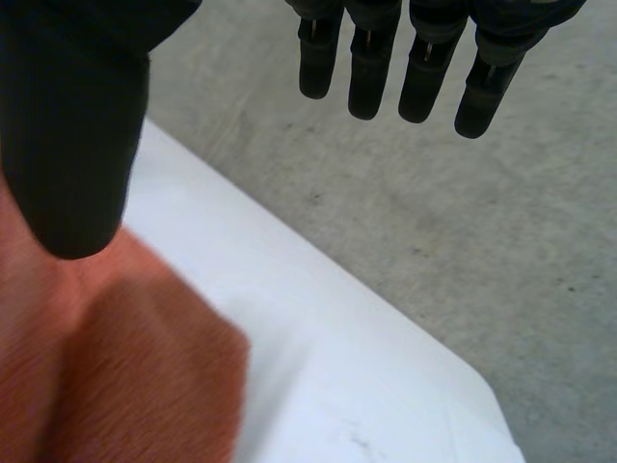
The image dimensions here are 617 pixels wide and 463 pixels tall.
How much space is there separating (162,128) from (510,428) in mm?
850

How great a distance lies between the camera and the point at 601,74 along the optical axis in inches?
21.77

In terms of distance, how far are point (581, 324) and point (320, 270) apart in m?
0.44

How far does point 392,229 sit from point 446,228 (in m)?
0.09

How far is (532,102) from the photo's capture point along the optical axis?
0.58 m

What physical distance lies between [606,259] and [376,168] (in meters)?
0.39

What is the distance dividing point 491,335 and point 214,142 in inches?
23.90

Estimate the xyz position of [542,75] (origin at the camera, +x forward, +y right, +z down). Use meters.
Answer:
(0.571, 0.360, -0.232)

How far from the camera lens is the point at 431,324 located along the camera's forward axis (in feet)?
2.20

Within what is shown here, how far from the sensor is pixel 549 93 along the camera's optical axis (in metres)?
0.57

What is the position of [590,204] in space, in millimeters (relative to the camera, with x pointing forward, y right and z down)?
(584, 443, -38)

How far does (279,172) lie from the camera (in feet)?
2.29

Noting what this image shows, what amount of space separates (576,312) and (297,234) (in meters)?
0.48

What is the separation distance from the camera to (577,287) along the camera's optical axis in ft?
1.99

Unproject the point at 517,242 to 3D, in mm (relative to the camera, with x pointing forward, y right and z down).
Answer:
(619, 348, 23)

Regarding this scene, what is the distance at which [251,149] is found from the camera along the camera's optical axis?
704 millimetres

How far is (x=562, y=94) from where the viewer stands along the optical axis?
569mm

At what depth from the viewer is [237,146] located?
709 mm
